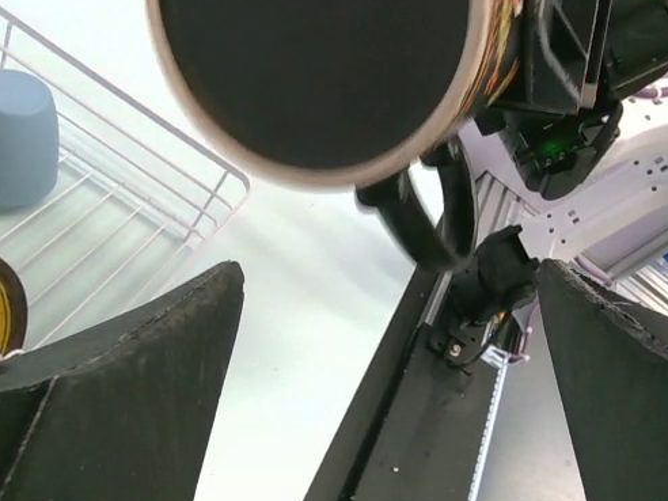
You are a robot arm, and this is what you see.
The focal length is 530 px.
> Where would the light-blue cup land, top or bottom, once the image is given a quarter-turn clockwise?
Top.
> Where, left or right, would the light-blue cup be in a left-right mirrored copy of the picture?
Right.
